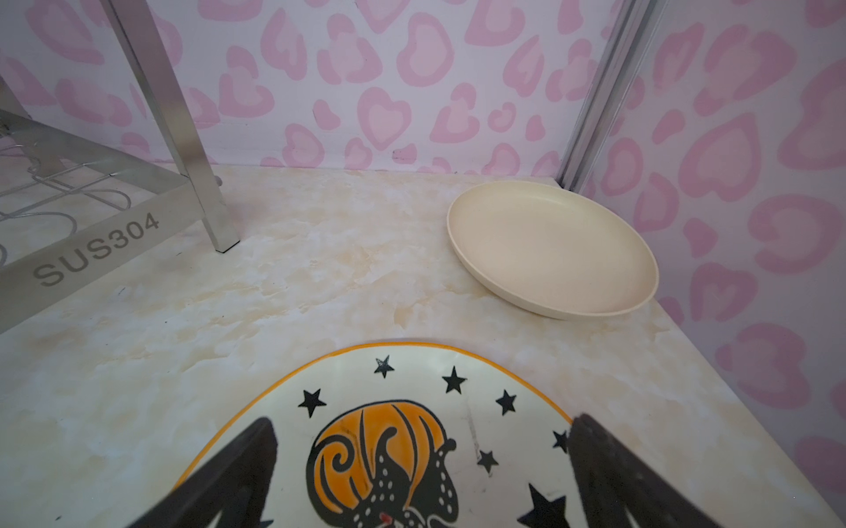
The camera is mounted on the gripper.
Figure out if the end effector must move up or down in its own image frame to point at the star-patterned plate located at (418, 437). down
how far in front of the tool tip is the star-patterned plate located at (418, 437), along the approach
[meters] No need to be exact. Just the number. 0.05
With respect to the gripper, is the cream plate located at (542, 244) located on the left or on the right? right
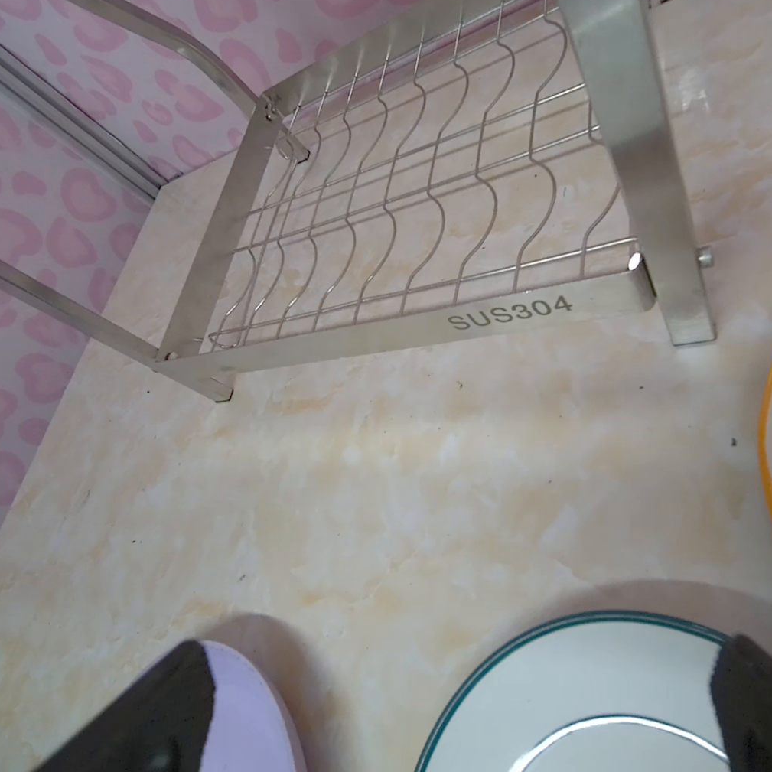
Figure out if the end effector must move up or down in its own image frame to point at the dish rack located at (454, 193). up
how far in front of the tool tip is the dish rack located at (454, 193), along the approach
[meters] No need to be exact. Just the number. 0.35
